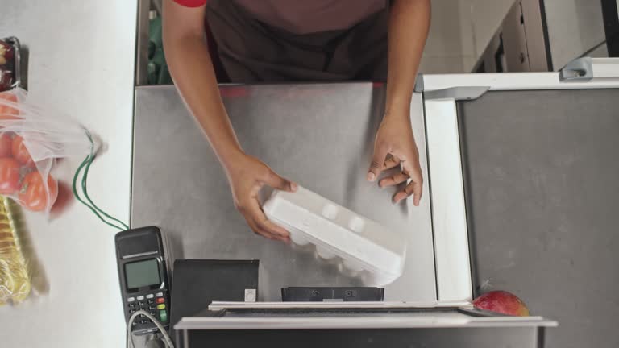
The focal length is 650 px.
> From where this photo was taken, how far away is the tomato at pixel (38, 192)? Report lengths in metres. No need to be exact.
1.2 m
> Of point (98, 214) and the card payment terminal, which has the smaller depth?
The card payment terminal
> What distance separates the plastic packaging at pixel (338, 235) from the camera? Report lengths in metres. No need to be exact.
0.9 m
